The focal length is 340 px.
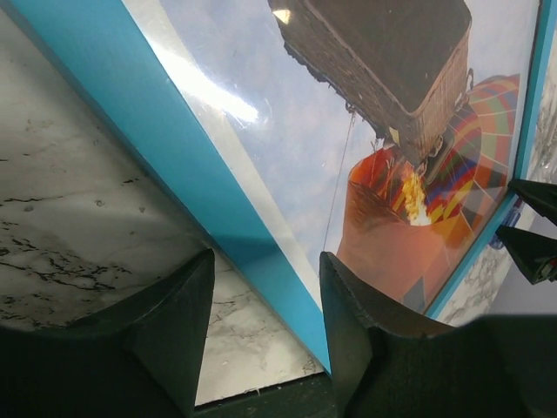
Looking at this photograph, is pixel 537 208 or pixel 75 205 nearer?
pixel 75 205

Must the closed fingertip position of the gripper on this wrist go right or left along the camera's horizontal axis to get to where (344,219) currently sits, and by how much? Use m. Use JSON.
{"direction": "right", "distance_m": 0.043}

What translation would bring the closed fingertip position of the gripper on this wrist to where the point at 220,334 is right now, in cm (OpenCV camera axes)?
(-2.5, 4.4, 2.7)

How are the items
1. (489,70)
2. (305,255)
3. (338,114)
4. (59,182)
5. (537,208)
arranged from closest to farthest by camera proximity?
(59,182), (338,114), (305,255), (489,70), (537,208)

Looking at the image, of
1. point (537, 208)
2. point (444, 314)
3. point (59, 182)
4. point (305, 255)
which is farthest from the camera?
point (444, 314)

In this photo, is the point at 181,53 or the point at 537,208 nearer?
the point at 181,53

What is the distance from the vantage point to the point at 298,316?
18.7 cm

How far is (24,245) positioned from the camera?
10.3cm

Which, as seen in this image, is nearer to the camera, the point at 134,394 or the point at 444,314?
the point at 134,394

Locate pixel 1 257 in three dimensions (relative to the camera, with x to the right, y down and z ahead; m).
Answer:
(-0.083, 0.013, 0.100)

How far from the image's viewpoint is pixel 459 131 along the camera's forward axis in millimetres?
258

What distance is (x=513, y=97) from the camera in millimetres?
305

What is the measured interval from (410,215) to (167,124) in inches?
7.97

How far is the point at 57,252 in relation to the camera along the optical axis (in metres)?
0.109

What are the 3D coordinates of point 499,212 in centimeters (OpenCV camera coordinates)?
(26.4, 0.0, 40.9)

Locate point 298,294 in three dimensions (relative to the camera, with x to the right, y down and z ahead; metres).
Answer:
(0.009, 0.043, 0.180)

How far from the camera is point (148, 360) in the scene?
0.075 meters

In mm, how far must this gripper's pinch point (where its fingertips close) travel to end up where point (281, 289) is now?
27

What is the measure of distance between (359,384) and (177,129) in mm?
85

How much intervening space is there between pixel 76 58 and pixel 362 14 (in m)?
0.118

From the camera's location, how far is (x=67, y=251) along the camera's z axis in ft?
0.366

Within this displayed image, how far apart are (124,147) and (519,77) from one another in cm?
33.5

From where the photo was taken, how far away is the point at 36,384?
0.152ft

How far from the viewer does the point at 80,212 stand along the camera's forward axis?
0.360ft

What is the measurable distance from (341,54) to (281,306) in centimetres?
12.3

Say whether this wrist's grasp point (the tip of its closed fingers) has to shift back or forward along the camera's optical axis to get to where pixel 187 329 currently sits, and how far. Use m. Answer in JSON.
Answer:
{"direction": "back", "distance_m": 0.043}

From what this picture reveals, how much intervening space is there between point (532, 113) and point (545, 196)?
95mm
